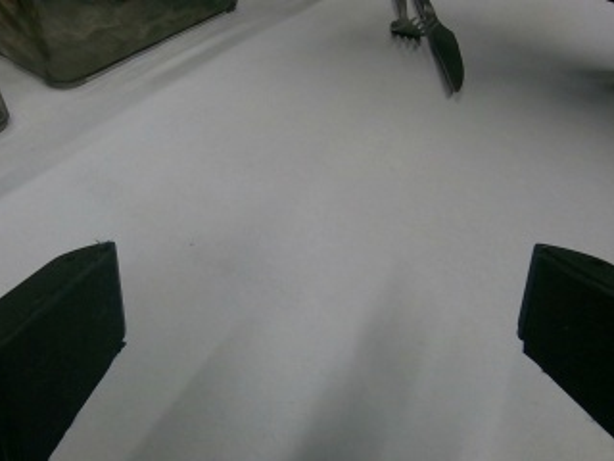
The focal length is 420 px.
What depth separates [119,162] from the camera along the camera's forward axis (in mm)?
175

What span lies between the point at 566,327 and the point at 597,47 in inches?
15.79

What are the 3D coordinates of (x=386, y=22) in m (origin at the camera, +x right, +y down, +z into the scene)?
(0.060, -0.159, 0.320)

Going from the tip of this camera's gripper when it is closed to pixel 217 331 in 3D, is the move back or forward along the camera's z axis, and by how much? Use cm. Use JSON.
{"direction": "forward", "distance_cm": 2.3}

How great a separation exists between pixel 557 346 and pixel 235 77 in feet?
0.679

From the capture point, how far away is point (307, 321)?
0.146 meters

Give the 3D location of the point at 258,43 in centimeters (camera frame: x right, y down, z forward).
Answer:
(-3.1, -11.8, 26.2)

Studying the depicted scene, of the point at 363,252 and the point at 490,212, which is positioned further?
the point at 490,212

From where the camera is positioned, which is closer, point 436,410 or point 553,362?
point 553,362

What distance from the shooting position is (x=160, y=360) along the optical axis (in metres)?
0.127

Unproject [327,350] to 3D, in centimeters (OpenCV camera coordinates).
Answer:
(0.7, 4.1, 14.1)

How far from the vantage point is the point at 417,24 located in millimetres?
316

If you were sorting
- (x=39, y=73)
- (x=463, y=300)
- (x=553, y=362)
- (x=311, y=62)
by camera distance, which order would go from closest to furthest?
1. (x=553, y=362)
2. (x=463, y=300)
3. (x=39, y=73)
4. (x=311, y=62)

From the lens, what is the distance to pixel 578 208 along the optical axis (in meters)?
0.220

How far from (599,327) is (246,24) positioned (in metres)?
0.271

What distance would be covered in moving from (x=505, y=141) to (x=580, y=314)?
196mm

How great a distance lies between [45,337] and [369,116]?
8.07 inches

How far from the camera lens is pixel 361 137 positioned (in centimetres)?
22.1

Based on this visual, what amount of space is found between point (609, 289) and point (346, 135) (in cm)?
16.3

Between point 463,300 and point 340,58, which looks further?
point 340,58

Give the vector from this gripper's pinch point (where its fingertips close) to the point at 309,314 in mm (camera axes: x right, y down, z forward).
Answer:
(-2, 22, 35)

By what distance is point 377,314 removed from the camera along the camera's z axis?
0.155 metres

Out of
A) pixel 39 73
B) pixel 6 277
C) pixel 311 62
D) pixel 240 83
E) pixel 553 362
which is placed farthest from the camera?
pixel 311 62

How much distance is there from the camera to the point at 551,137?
0.259 m

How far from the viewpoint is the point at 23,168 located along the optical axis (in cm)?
16.2

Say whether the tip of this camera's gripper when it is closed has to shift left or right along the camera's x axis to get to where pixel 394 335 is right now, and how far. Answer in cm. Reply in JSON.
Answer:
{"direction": "right", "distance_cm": 2.8}

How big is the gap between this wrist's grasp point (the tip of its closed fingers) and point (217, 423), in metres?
0.057
